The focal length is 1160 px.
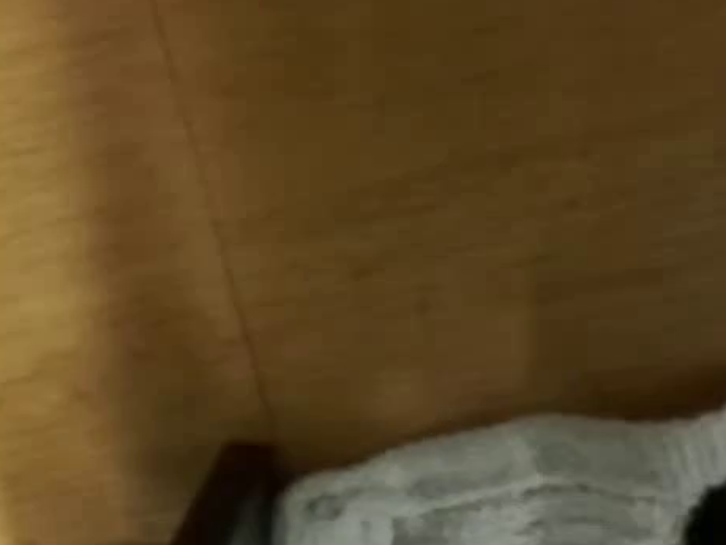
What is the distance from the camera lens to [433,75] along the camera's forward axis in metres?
0.143

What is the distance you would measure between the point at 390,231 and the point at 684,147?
0.037 metres

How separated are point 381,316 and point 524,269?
0.063ft

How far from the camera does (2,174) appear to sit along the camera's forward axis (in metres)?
0.147

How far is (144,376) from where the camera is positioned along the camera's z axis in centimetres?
15.3

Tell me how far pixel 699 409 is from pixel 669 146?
0.035m

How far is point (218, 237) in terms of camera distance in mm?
148

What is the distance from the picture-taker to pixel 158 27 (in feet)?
0.466

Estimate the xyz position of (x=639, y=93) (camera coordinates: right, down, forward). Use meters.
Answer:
(0.033, -0.021, 0.144)

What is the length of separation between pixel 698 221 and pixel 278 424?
5.9 cm

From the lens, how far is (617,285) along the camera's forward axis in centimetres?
15.0

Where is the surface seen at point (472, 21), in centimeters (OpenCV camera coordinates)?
(1.3, -3.0, 14.2)

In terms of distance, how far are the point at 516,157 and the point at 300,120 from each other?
0.027m

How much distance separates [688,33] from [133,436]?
0.284 feet

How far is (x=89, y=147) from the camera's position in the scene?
0.146 metres

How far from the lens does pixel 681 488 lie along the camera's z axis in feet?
0.492

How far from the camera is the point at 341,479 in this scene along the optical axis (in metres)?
0.153

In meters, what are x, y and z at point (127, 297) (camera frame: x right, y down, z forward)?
(-0.031, 0.003, 0.150)
